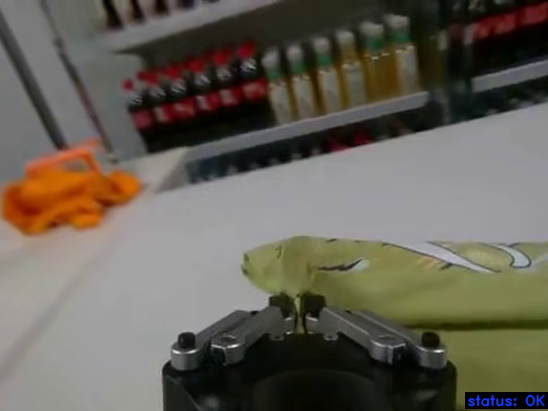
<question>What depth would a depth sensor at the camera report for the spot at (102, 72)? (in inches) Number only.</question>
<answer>54.3</answer>
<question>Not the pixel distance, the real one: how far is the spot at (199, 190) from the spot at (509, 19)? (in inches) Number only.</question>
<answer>36.8</answer>
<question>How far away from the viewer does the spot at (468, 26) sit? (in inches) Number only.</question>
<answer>34.7</answer>
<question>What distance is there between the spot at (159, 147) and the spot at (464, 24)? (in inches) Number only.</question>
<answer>35.6</answer>
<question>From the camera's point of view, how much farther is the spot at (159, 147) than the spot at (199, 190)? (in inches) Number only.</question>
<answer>21.9</answer>
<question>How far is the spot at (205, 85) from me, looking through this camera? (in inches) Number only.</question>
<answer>42.2</answer>
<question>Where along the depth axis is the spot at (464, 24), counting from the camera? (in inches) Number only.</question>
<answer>34.5</answer>
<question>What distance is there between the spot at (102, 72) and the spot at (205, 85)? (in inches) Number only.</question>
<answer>22.2</answer>
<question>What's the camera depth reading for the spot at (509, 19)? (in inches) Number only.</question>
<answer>37.7</answer>
